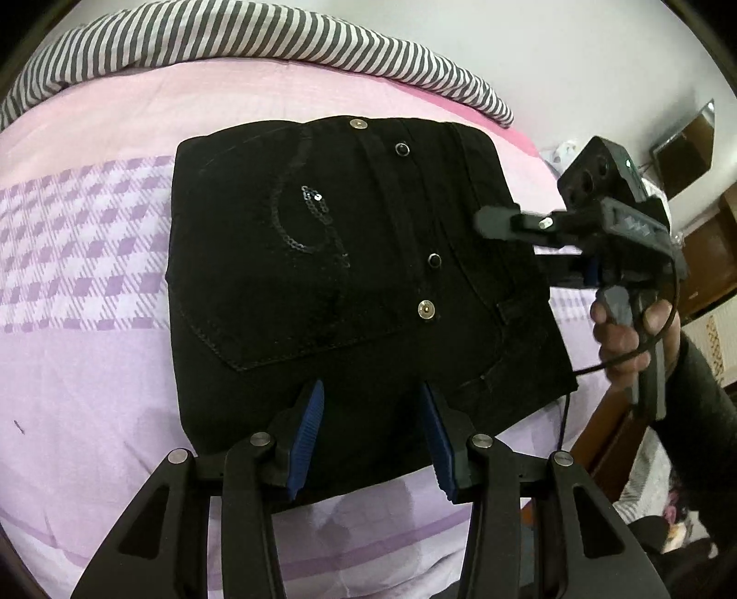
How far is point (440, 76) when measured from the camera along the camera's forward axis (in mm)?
352

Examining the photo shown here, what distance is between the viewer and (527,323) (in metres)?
0.172

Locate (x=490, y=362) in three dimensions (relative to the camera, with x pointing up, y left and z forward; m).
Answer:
(-0.031, -0.072, 0.155)

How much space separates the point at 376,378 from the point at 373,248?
0.204 ft

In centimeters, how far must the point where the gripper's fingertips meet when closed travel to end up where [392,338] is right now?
2.5

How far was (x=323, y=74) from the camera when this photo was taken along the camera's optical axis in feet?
0.914

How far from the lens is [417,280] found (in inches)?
5.55

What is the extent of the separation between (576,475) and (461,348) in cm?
9.8

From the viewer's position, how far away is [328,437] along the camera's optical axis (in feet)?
0.376

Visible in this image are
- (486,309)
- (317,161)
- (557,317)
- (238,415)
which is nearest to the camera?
(238,415)

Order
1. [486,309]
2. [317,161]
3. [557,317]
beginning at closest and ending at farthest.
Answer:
1. [317,161]
2. [486,309]
3. [557,317]

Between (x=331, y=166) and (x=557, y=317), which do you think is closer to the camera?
(x=331, y=166)

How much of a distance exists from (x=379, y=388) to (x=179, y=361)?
0.092 m

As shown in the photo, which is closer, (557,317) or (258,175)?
(258,175)

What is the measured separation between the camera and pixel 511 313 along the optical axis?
16.5cm

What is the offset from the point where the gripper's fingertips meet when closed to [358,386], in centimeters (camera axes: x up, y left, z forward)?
(0.1, 0.5, -0.6)

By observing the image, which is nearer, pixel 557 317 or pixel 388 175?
pixel 388 175

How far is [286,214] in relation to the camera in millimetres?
127

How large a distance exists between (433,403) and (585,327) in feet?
1.048

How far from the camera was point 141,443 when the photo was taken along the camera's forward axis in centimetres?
9.2

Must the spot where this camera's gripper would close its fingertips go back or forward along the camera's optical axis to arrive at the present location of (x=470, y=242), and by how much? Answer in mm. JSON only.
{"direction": "forward", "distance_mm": 25}

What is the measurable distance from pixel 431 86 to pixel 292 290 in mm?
485

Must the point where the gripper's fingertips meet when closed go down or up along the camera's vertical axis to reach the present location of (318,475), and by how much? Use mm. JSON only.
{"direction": "down", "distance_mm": 39}

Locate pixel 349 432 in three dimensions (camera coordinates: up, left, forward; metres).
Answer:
(-0.054, 0.008, 0.118)

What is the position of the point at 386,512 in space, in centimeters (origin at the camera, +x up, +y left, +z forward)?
(-10.7, -0.9, 12.3)

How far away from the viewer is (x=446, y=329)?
145 millimetres

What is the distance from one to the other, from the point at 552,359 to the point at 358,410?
0.161 m
